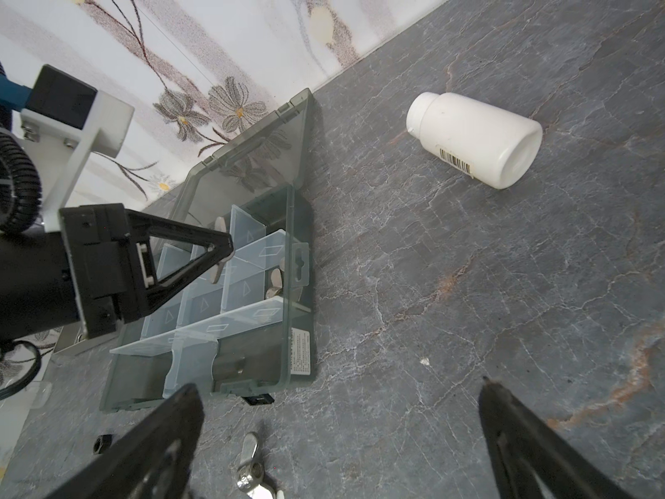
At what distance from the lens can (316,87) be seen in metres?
0.482

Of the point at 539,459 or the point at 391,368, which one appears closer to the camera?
the point at 539,459

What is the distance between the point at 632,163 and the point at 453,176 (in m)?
0.117

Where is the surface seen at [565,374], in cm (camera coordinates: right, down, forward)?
(14.1, 7.1, 17.0)

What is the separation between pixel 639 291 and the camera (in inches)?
6.47

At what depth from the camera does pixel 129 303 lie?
17.0cm

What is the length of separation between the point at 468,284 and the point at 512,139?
10.1cm

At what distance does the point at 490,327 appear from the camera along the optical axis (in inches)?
7.88

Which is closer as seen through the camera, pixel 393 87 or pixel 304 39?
pixel 393 87

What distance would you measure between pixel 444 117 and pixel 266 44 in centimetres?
34.2

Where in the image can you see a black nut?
(100, 443)

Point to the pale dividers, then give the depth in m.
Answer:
(249, 255), 0.309 m

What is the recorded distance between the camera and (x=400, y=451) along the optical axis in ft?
0.670

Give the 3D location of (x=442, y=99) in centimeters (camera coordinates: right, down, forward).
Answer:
(9.3, -11.9, 23.5)

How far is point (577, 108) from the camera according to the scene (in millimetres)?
218

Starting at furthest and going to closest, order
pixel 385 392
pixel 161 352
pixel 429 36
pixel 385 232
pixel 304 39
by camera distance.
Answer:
pixel 304 39 > pixel 161 352 > pixel 429 36 > pixel 385 232 > pixel 385 392

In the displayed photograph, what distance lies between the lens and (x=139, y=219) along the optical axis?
182 mm

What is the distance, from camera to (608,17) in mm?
230

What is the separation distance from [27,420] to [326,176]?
761 mm
